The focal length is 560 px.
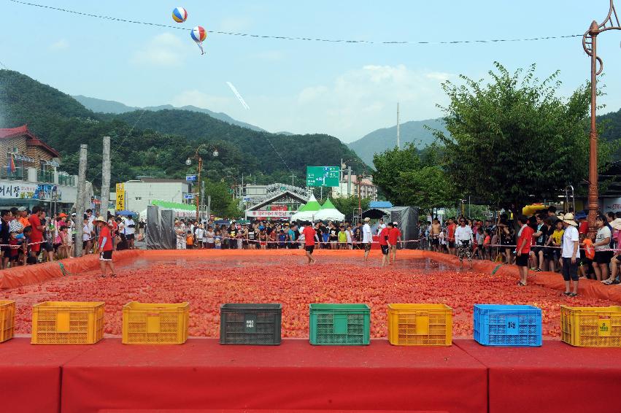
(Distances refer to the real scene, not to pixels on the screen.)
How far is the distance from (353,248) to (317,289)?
17934 millimetres

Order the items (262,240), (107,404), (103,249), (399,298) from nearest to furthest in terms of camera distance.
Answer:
(107,404)
(399,298)
(103,249)
(262,240)

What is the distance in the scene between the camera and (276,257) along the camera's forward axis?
27.1 m

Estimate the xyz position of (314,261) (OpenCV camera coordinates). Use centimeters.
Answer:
(15, 233, 2350)

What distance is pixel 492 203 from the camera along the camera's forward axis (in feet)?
80.1

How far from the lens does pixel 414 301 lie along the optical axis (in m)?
12.1

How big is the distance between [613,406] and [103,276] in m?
14.8

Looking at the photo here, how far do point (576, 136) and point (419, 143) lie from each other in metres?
22.4

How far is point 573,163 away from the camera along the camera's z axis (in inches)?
832

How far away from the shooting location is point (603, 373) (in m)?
5.83

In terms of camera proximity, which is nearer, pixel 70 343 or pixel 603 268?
pixel 70 343

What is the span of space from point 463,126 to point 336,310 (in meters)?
17.3

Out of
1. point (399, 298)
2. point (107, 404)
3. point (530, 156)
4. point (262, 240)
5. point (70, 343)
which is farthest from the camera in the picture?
point (262, 240)

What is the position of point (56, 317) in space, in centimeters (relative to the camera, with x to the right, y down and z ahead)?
(-308, 135, 674)

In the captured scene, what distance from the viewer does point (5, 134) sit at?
41.4m

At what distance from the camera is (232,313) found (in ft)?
22.4

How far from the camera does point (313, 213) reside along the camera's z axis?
41906mm

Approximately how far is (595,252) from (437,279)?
4.60 meters

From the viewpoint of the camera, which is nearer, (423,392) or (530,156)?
(423,392)

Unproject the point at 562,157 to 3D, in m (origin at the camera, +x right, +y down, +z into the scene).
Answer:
(9.34, -1.80, 20.53)

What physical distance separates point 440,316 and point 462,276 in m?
11.7

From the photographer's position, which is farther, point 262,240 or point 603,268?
point 262,240

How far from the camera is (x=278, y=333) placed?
22.4ft
